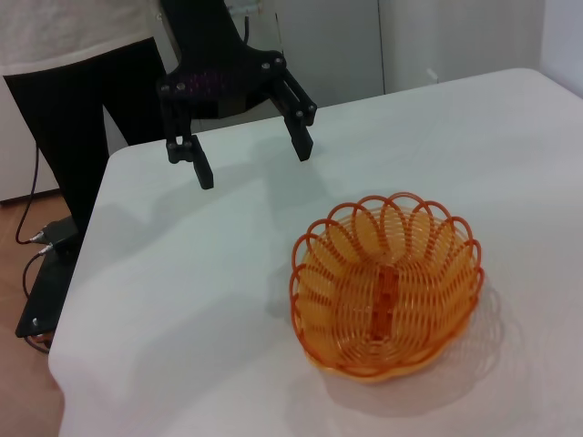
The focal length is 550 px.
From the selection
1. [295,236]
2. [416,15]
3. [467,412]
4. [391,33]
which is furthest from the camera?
[391,33]

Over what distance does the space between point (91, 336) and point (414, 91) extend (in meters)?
0.55

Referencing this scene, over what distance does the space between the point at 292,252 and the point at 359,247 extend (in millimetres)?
71

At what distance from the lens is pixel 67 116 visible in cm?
122.7

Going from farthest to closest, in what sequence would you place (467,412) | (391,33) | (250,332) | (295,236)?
(391,33), (295,236), (250,332), (467,412)

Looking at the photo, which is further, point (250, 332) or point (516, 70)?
point (516, 70)

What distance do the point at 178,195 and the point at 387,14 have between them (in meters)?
1.17

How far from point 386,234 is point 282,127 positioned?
1.071 feet

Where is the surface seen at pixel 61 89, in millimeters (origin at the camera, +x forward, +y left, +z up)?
(1184, 502, 277)

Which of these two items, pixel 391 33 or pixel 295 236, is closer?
pixel 295 236

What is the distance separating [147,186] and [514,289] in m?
0.43

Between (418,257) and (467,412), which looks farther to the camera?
(418,257)

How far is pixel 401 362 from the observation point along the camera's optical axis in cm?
36.6

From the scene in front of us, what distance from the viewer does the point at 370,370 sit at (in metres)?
0.36

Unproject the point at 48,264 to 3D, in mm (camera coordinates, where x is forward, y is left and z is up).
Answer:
(1638, 732, -131)

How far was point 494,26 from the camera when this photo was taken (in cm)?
96.5

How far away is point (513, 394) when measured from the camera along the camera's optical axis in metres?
0.37

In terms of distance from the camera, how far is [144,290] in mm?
506

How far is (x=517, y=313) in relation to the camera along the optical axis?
0.43 m

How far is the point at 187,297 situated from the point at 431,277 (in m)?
0.21

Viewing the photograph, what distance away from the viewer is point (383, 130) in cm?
70.8

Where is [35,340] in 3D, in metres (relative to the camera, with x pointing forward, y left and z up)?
(1.458, 0.687, -0.317)

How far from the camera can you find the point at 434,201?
51.7 cm
